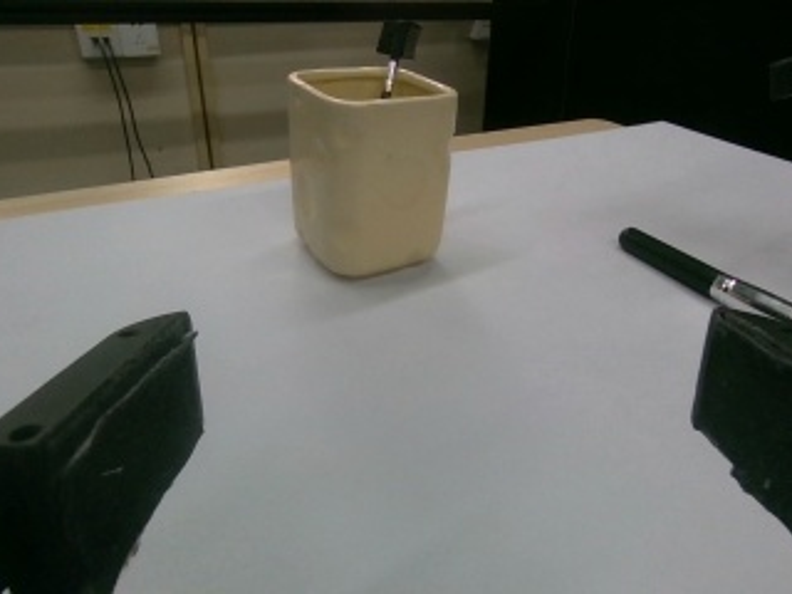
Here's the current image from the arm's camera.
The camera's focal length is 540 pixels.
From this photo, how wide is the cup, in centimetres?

9.4 centimeters

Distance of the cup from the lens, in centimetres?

Approximately 28.1 centimeters.

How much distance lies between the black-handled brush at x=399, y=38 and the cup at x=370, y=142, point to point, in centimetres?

Approximately 10.5 centimeters.

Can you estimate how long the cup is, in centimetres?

Best guess, 13.5 centimeters.

